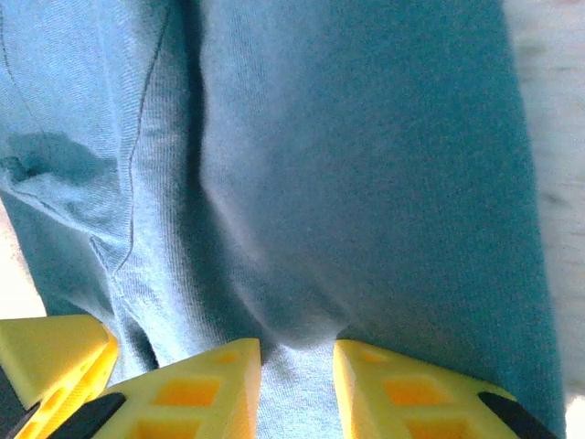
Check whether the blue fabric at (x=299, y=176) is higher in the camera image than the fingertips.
Yes.
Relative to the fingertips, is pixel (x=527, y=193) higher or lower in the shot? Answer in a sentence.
Pixel (x=527, y=193) is higher in the shot.
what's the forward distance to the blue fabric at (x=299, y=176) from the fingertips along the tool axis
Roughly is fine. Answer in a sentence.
In the pointing direction, the distance still to close between the jaws and the blue fabric is 1 cm.
